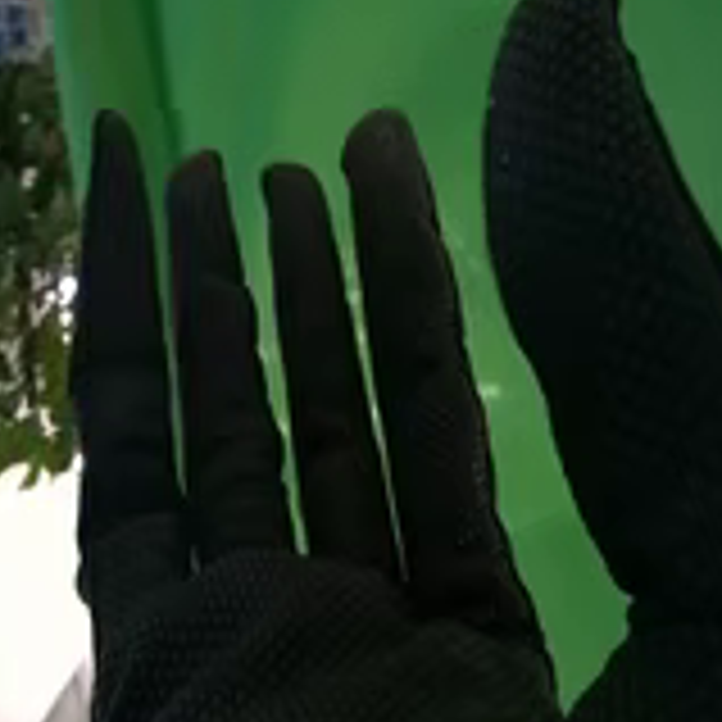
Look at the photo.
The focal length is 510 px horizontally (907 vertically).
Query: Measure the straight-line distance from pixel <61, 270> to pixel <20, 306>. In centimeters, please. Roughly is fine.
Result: Best guess: 24 centimeters.
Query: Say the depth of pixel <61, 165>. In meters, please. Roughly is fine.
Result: Roughly 2.47 meters from the viewpoint.
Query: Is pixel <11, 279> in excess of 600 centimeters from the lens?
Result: no
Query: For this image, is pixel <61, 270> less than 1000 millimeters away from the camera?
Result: no
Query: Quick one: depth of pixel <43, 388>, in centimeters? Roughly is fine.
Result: Maybe 266 centimeters.
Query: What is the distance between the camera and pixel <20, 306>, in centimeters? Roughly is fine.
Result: The depth is 251 centimeters.
